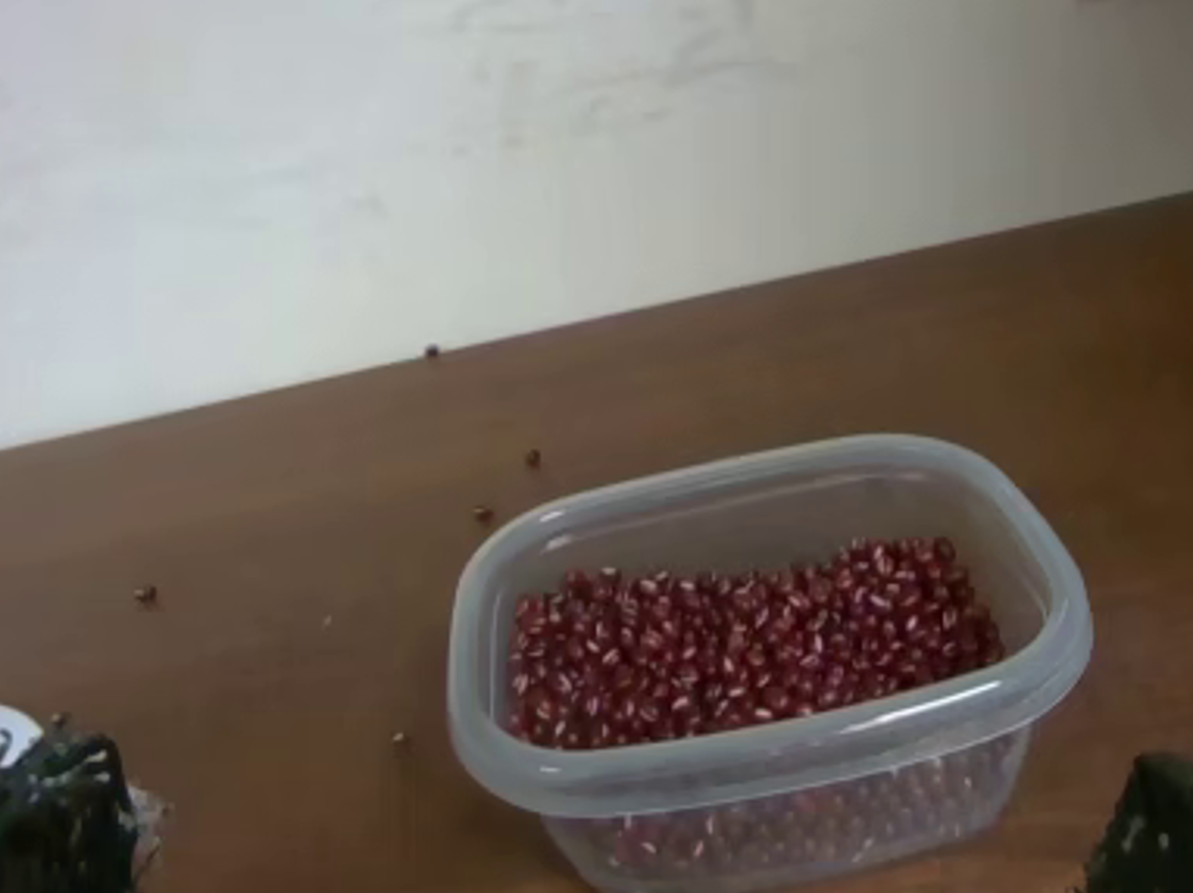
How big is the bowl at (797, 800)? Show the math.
True size: about 15.3 cm
Edge pixels: (455, 736), (1084, 603)
Size in pixels = sqrt((1084 - 455)^2 + (736 - 603)^2) = 643 px
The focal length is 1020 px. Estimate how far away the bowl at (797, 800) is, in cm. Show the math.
Depth = focal length * true size / size in pixels = 1020 * 15.3 / 643 = 24.3 cm
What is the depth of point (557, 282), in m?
0.620
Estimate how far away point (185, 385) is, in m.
0.626
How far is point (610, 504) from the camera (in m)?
0.317
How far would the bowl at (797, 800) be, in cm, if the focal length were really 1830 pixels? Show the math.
Depth = focal length * true size / size in pixels = 1830 * 15.3 / 643 = 43.5 cm
